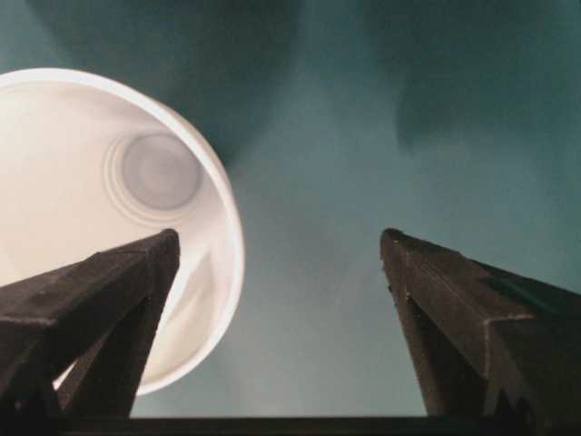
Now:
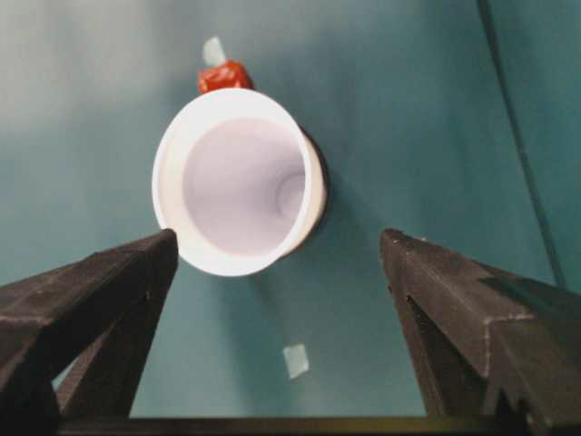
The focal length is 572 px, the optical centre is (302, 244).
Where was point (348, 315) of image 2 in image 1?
[230, 82]
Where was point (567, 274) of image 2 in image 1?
out of view
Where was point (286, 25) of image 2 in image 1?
out of view
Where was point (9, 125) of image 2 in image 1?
out of view
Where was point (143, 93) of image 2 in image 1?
out of view
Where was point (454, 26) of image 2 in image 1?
out of view
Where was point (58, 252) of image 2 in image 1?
out of view
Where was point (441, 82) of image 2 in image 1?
out of view
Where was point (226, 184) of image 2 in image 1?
out of view
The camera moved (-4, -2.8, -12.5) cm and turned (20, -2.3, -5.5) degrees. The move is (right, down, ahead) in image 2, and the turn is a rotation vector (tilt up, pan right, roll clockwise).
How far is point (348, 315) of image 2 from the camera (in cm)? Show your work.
Same point in image 1: (230, 82)
Lens distortion: small
Without the rotation = (230, 82) rotated by (-20, 2.3, 5.5) degrees = (261, 281)
Parallax in x = 261 − 348 = -87 px
Pixels from centre = 261 − 302 = -41 px
Depth = (focal length × move right − pixels from centre × move ahead) ÷ parallax = (572 × (-4) − (-41) × (-12.5)) ÷ (-87) = (-2288 − 512.5) ÷ (-87) = -2800.5 ÷ (-87) = 32.2 cm
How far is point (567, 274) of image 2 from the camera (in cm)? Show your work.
Same point in image 1: out of view, so can't triangulate
Depth ≈ 31.7 cm
